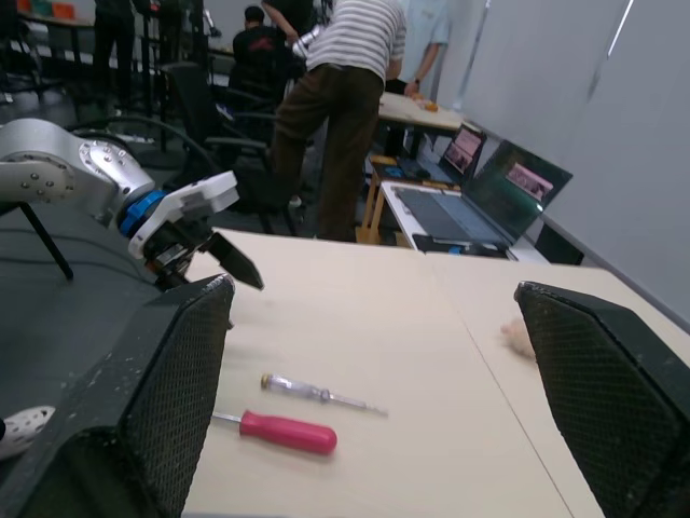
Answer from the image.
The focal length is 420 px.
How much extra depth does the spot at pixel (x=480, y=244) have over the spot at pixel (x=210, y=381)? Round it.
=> 0.97 m
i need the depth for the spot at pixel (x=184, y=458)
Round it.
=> 0.07 m
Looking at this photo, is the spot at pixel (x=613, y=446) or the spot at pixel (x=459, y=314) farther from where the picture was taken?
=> the spot at pixel (x=459, y=314)
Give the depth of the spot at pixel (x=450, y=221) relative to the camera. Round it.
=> 1.15 m
